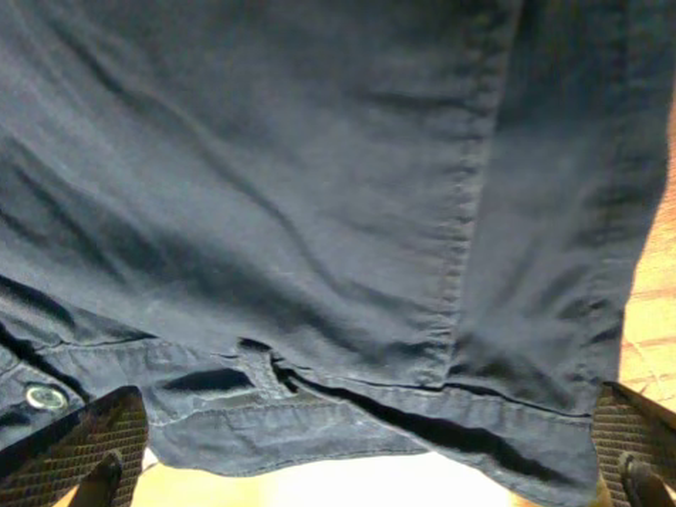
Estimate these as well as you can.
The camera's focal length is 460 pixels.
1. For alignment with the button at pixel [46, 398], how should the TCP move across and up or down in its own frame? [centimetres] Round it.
It's 15 centimetres left and 7 centimetres down in the gripper's frame.
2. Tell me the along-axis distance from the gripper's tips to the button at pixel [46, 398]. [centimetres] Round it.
9 centimetres from the fingertips.
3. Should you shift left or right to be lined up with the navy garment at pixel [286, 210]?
Left, that's it.
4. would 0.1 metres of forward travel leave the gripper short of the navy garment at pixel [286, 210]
no
